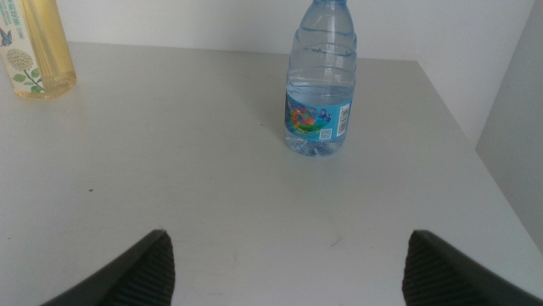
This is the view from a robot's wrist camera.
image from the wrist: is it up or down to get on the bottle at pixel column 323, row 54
Up.
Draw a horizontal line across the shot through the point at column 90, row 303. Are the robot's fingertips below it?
No.
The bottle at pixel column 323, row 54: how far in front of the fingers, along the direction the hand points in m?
About 0.242 metres.
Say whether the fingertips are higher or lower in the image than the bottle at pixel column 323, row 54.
Lower.
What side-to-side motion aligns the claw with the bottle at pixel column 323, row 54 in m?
Right 0.038 metres.
